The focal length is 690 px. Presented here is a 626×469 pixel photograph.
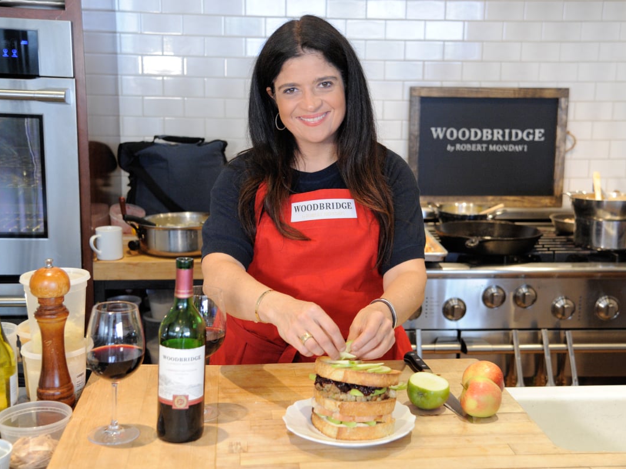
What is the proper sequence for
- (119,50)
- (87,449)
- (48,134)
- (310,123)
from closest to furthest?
(87,449)
(310,123)
(48,134)
(119,50)

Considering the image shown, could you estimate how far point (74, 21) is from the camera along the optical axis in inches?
102

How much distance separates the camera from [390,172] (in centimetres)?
202

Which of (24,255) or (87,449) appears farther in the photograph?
(24,255)

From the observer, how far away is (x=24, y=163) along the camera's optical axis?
2668 millimetres

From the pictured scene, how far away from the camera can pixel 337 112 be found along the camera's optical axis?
1.91m

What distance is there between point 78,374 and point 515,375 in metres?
1.86

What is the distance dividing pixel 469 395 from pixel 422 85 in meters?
2.30

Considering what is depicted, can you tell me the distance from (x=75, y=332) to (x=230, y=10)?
2.15 metres

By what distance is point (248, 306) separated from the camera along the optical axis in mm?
1653

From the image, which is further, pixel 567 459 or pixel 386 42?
pixel 386 42

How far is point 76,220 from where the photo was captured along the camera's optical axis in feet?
8.91

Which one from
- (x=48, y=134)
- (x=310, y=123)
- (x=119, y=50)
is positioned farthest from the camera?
(x=119, y=50)

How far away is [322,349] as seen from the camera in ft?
4.67

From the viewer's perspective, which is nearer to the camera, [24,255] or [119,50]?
[24,255]

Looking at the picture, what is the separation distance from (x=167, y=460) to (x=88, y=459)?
14 cm

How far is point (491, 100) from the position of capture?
3.44 metres

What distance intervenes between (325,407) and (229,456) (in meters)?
0.20

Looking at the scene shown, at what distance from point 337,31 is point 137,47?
5.36ft

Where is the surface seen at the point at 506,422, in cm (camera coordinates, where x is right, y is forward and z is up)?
(39, 138, -38)

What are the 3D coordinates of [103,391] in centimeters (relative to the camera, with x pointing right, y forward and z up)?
(-45, 148, -34)

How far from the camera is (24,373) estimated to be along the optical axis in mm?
1469

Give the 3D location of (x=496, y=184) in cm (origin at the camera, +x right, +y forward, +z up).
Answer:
(94, 351, 25)
